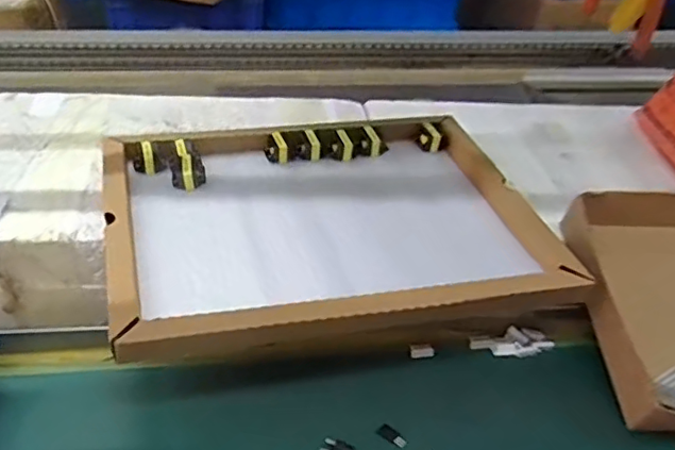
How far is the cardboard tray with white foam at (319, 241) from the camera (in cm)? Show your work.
Endpoints: (107, 307), (590, 272)
Physical span ≈ 44.2 cm
Span in the image = sqrt((590 - 107)^2 + (307 - 272)^2) = 484 px
Focal length ≈ 600 px
Distance = focal length * physical span / span in the image = 600 * 44.2 / 484 = 54.8 cm
